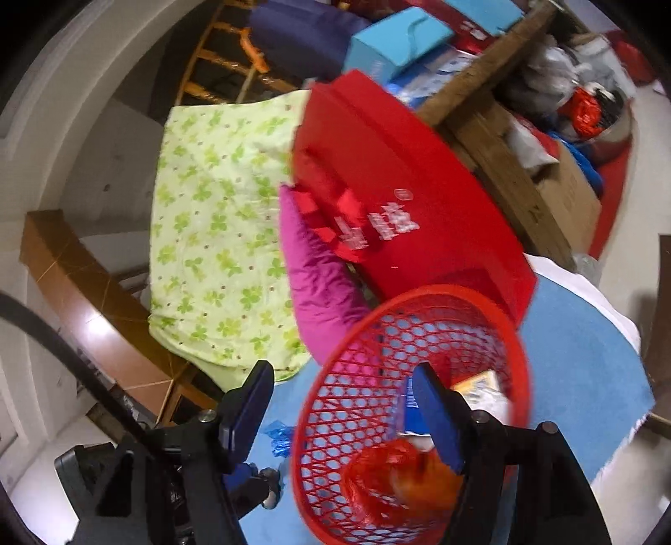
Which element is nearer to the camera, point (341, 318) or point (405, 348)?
point (405, 348)

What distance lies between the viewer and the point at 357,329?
290mm

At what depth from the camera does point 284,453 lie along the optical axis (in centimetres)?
46.2

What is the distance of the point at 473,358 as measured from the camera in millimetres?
257

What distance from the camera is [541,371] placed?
20.4cm

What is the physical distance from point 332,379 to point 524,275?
0.278 m

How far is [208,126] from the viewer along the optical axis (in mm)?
891

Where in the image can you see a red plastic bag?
[377, 469]

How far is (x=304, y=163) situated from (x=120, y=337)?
1.462m

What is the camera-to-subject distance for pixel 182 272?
1.203 metres

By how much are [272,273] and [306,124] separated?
39.83 inches

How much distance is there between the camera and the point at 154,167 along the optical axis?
8.196ft

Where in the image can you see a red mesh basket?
[424,293]

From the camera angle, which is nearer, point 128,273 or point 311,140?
point 311,140

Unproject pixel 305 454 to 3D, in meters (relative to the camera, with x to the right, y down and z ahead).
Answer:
(-0.037, 0.182, 0.248)

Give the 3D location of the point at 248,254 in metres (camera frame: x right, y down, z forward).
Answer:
(-0.436, -0.193, 1.181)

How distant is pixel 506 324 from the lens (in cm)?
14.3

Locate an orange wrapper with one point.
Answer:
(432,473)

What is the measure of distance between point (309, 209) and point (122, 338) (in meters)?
1.377

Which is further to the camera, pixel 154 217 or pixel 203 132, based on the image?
pixel 154 217
